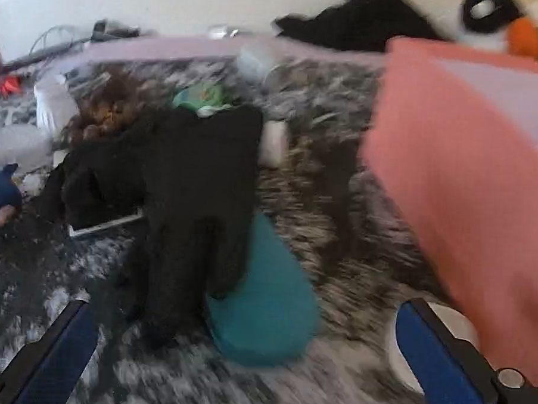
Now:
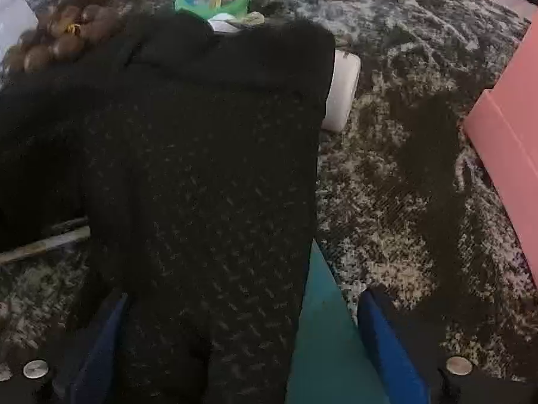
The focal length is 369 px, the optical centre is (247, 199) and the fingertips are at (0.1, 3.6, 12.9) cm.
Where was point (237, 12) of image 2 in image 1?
[215, 104]
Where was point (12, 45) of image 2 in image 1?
[66, 125]
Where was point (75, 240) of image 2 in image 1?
[132, 220]
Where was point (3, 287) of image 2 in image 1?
[81, 251]
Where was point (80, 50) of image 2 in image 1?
[119, 128]
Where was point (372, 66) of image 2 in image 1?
[301, 131]
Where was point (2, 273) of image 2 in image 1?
[80, 245]
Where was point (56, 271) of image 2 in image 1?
[116, 241]
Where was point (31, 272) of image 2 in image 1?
[99, 242]
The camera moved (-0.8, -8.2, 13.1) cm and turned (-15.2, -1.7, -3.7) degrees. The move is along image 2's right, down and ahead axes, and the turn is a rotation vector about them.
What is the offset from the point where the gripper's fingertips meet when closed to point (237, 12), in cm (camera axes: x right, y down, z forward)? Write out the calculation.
In image 1: (215, 104)
Lens distortion: too large to triangulate
Estimated depth ≈ 24.5 cm
Right of the camera ≈ -0.7 cm
Down from the camera ≈ -13.7 cm
Offset = (right, down, depth) − fingertips = (-0.7, -13.7, 24.5) − (0.1, 3.6, 12.9) = (-0.8, -17.3, 11.6) cm
Between the fingers? no
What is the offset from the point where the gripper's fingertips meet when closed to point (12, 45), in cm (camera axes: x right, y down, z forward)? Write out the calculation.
In image 1: (66, 125)
Lens distortion: too large to triangulate
Estimated depth ≈ 23.0 cm
Right of the camera ≈ -18.6 cm
Down from the camera ≈ -12.2 cm
Offset = (right, down, depth) − fingertips = (-18.6, -12.2, 23.0) − (0.1, 3.6, 12.9) = (-18.7, -15.8, 10.1) cm
Between the fingers? no
